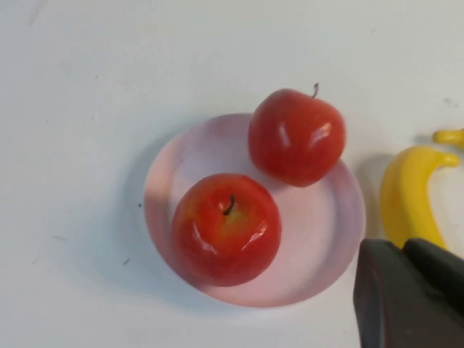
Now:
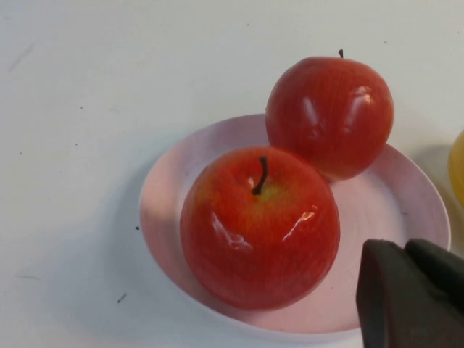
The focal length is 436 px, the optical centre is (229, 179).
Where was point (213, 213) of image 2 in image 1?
[194, 227]
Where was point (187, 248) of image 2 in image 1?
[175, 242]
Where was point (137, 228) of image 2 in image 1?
[139, 205]
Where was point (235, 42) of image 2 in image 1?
[237, 18]
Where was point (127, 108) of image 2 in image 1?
[136, 85]
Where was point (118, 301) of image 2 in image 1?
[124, 263]
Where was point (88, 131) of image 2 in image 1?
[102, 107]
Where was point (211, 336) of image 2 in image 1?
[186, 294]
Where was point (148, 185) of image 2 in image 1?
[150, 174]
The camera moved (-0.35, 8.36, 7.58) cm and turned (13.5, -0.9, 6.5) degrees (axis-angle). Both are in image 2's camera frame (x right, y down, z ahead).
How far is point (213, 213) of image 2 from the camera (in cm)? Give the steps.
In image 1: (194, 227)
Lens distortion: small
Without the rotation = (194, 227) rotated by (-13.5, 0.9, -6.5) degrees = (211, 339)
Shift in y = 339 − 213 = 126 px
Pixels from centre = 339 − 179 = 160 px
Depth = (focal length × move down − pixels from centre × move ahead) ÷ shift = (436 × 8.36 − 160 × 7.58) ÷ 126 = (3644.96 − 1212.8) ÷ 126 = 2432.16 ÷ 126 = 19.3 cm
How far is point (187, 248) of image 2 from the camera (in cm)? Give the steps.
In image 1: (175, 242)
Lens distortion: small
Without the rotation = (175, 242) rotated by (-13.5, 0.9, -6.5) degrees = (193, 358)
Shift in y = 358 − 248 = 110 px
Pixels from centre = 358 − 179 = 179 px
Depth = (focal length × move down − pixels from centre × move ahead) ÷ shift = (436 × 8.36 − 179 × 7.58) ÷ 110 = (3644.96 − 1356.82) ÷ 110 = 2288.14 ÷ 110 = 20.8 cm
